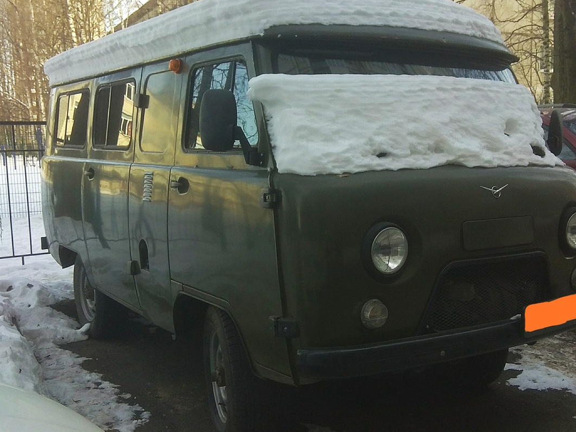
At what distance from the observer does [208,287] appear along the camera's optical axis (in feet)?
11.6

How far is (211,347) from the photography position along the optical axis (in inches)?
150

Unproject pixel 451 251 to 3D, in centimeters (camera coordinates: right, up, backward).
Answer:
(76, -17, -309)

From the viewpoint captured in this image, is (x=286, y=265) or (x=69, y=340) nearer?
(x=286, y=265)

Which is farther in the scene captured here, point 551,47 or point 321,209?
point 551,47

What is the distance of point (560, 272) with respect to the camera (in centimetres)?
347

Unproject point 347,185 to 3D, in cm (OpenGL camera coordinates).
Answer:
(26, 13, -291)

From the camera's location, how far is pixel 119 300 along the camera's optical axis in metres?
4.95

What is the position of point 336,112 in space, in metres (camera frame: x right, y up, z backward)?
(0.23, 0.49, -3.15)

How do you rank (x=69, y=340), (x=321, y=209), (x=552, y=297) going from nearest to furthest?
(x=321, y=209)
(x=552, y=297)
(x=69, y=340)

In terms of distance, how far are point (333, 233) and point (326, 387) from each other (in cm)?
201

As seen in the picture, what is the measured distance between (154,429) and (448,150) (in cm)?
240

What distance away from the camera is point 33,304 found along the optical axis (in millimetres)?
6829

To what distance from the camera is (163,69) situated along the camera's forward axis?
426 centimetres

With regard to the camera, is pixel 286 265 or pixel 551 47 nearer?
pixel 286 265

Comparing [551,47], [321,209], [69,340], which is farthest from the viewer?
[551,47]

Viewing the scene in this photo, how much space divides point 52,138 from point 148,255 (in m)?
2.87

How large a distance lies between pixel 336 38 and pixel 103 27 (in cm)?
2823

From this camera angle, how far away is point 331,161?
9.79 feet

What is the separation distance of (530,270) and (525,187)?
1.47ft

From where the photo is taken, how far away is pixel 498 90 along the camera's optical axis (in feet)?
12.2

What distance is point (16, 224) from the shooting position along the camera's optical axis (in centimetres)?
1032

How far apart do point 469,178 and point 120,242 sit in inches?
102
